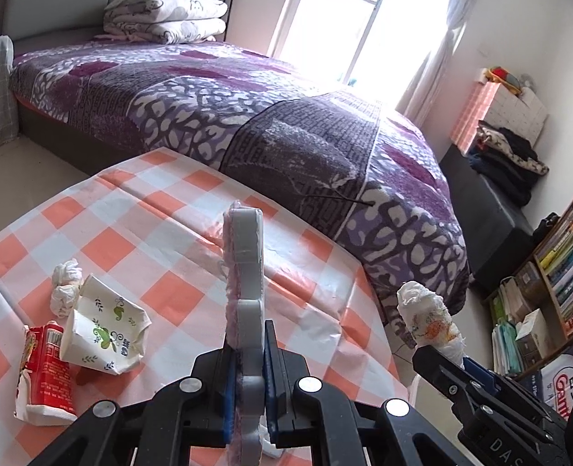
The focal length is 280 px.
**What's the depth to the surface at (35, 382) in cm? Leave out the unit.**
14.3

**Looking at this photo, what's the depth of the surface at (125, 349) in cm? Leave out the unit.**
21.9

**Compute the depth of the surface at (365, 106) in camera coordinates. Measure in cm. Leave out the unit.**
123.7

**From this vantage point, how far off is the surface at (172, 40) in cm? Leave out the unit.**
123.0

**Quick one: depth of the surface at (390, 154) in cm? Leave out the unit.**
71.8

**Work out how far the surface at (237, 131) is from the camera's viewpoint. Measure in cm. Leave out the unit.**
52.9

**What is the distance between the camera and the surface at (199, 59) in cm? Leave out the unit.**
102.0

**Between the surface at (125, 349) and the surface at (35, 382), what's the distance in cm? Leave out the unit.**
10.0

